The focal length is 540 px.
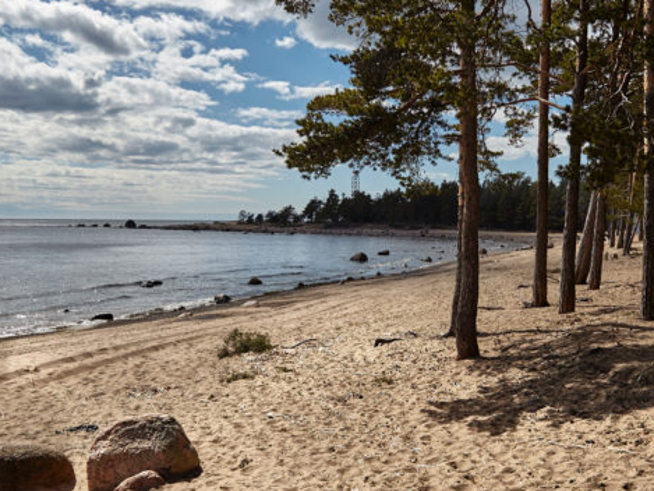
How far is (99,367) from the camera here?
14.6m

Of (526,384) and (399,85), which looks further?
(399,85)

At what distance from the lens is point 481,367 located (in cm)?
1006

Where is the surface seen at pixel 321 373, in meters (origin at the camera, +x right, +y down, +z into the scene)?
(-0.07, 2.70, 11.53)

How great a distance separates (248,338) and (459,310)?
6598 millimetres

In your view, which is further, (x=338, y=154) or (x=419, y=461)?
(x=338, y=154)

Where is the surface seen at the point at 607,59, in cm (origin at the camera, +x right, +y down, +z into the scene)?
(706, -468, 1291)

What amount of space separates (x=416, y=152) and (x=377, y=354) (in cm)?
468

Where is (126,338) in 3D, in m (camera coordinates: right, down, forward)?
(-6.50, 3.06, 18.69)

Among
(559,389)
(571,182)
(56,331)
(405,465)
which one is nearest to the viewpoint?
(405,465)

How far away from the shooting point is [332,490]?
227 inches

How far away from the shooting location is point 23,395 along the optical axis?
12.3 m

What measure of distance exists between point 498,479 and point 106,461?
184 inches

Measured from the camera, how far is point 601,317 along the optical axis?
12.2 metres

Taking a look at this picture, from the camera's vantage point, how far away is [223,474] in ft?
21.9

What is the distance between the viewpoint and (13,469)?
6.99 m

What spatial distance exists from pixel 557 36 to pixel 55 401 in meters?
12.5

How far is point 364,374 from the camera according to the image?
35.9ft

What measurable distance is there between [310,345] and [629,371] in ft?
28.2

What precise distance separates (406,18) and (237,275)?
36318 millimetres

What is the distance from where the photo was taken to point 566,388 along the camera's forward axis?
7.88m

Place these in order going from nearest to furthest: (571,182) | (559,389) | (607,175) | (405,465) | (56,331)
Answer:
(405,465) → (559,389) → (607,175) → (571,182) → (56,331)

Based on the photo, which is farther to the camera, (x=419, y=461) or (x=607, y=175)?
(x=607, y=175)
